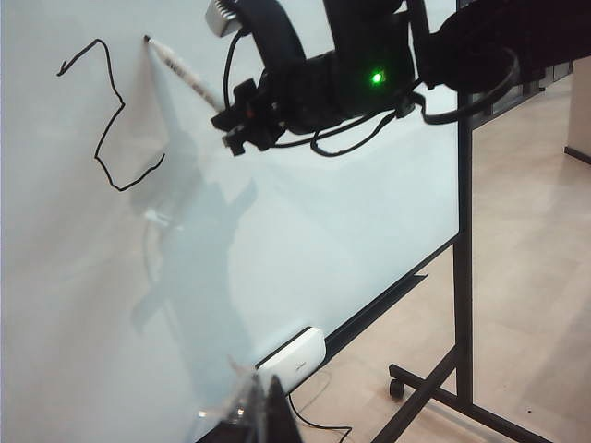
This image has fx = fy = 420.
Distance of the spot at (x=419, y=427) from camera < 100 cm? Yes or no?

no

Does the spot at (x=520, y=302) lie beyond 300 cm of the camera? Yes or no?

no

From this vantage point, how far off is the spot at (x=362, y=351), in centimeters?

164.0 cm or so.

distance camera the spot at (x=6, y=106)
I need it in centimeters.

Approximately 35.7 cm.

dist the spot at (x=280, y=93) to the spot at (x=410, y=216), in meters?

Looks like 0.547 m.

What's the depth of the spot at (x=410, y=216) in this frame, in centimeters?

Estimated at 83.5 cm.

